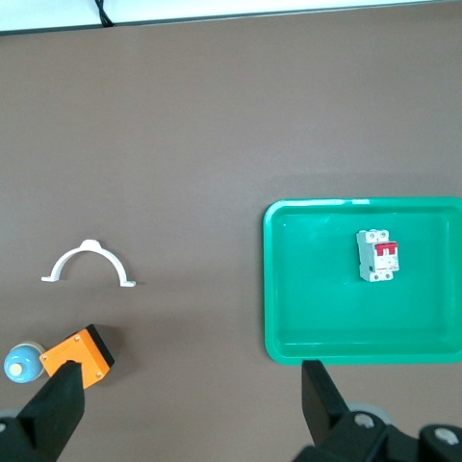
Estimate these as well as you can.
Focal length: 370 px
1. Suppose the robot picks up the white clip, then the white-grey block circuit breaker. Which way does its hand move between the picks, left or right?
Right
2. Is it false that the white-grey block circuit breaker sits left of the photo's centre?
Yes
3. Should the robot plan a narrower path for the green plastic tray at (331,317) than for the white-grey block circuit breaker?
No
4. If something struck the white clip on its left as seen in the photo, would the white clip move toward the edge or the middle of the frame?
The middle
